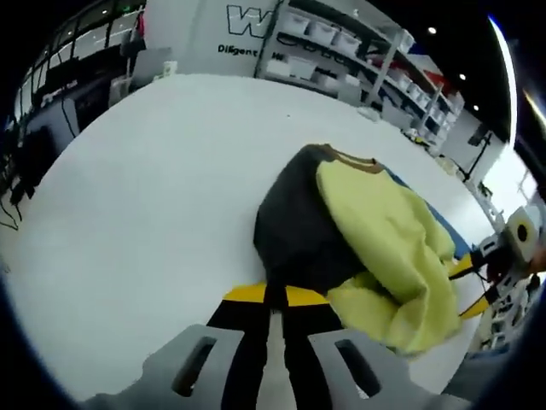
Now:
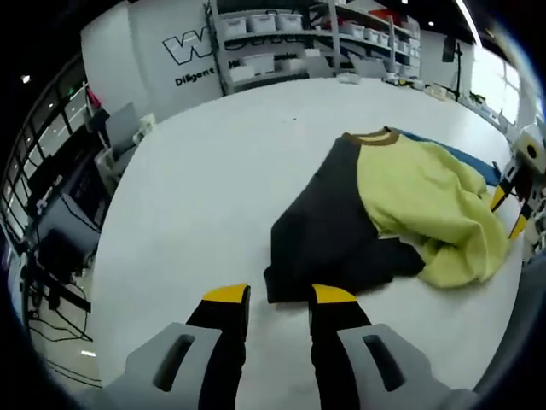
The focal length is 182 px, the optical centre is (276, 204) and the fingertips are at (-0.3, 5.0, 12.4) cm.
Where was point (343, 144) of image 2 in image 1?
[316, 151]
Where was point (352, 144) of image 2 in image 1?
[326, 154]
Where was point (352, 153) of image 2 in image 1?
[319, 160]
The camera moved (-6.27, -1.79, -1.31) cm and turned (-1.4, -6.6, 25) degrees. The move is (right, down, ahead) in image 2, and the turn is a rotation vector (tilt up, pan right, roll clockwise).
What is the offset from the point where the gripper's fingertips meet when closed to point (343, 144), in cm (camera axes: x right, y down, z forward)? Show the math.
In image 1: (316, 151)
Lens distortion: too large to triangulate
Depth by eye ≈ 28.3 cm
Right of the camera ≈ 11.4 cm
Down from the camera ≈ -10.2 cm
From the fingertips = (right, down, depth) - fingertips = (11.4, -10.2, 28.3) - (-0.3, 5.0, 12.4) = (11.7, -15.2, 15.9) cm
Would closing now pinch that exact spot? no
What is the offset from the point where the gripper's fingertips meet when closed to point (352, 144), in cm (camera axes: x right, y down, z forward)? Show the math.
In image 1: (326, 154)
Lens distortion: too large to triangulate
Depth by eye ≈ 28.2 cm
Right of the camera ≈ 13.2 cm
Down from the camera ≈ -10.3 cm
From the fingertips = (right, down, depth) - fingertips = (13.2, -10.3, 28.2) - (-0.3, 5.0, 12.4) = (13.5, -15.3, 15.8) cm
Would closing now pinch that exact spot? no
